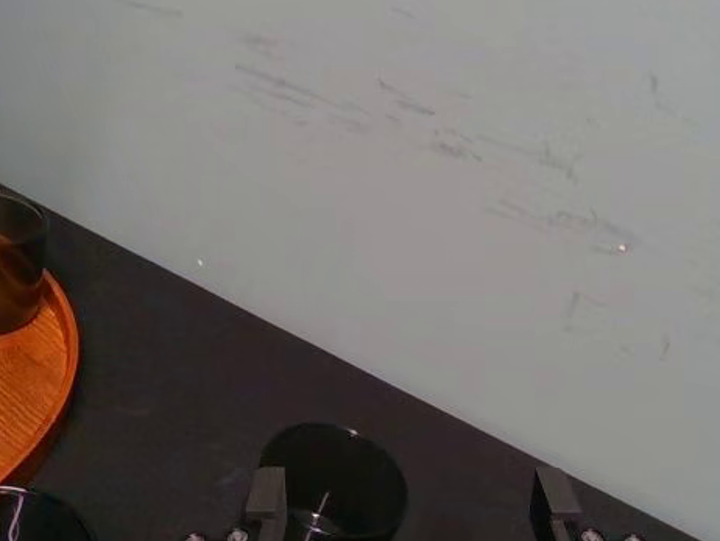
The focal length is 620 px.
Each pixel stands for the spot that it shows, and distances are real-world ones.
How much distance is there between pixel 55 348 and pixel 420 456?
226 millimetres

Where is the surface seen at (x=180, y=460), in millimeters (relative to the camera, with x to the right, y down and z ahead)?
(-93, 98, 316)

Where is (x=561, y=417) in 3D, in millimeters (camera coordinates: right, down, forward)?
(142, 103, 421)

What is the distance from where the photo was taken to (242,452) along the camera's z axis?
0.336 metres

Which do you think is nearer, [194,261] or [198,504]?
[198,504]

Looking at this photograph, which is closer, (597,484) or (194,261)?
(597,484)

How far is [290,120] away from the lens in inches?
16.80

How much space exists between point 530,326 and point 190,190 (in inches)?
10.55

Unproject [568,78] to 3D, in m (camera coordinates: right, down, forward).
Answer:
(0.122, -0.113, 0.360)

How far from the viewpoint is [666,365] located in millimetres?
386

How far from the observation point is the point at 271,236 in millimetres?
458

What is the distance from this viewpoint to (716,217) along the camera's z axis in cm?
35.3

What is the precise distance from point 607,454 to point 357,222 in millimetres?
239

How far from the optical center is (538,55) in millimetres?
363

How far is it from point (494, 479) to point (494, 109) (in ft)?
0.767

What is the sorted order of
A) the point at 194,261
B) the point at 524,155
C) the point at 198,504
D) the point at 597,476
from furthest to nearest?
the point at 194,261 > the point at 597,476 > the point at 524,155 > the point at 198,504

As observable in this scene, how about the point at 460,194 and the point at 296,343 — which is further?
the point at 296,343

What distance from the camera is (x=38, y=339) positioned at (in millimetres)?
357

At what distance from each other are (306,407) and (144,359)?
0.341 ft

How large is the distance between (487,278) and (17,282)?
0.924 ft

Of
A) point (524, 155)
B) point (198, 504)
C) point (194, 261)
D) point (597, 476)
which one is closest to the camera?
point (198, 504)

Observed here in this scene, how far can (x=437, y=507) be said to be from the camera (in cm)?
34.7

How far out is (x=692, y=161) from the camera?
1.146 feet
